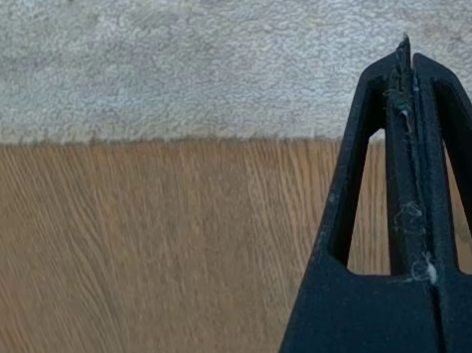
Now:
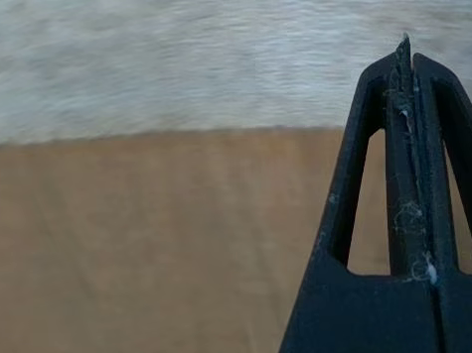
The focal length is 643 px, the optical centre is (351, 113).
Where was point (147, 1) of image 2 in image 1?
[196, 0]
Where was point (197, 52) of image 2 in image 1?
[241, 54]
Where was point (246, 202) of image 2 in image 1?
[280, 219]
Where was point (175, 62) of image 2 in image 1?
[219, 64]
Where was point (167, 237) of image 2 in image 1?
[196, 252]
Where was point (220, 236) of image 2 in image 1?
[250, 254]
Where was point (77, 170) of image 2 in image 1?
[112, 173]
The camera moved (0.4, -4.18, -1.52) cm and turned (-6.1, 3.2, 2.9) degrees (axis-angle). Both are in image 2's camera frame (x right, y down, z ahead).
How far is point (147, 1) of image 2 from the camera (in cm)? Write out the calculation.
Same point in image 1: (196, 0)
Lens distortion: small
Corrected for the turn = (196, 0) rotated by (6.1, -3.2, -2.9) degrees = (146, -65)
Disparity in y = -65 - 1 = -66 px
Pixels from centre = -65 - 113 = -178 px
Depth = (focal length * move down - pixels from centre * move ahead) / disparity = (643 * (-4.18) - (-178) * (-1.52)) / (-66) = (-2687.74 - 270.56) / (-66) = -2958.3 / (-66) = 44.8 cm
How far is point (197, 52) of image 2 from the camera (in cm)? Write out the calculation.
Same point in image 1: (241, 54)
Lens distortion: small
Corrected for the turn = (241, 54) rotated by (6.1, -3.2, -2.9) degrees = (197, -10)
Disparity in y = -10 - 52 = -62 px
Pixels from centre = -10 - 113 = -123 px
Depth = (focal length * move down - pixels from centre * move ahead) / disparity = (643 * (-4.18) - (-123) * (-1.52)) / (-62) = (-2687.74 - 186.96) / (-62) = -2874.7 / (-62) = 46.4 cm
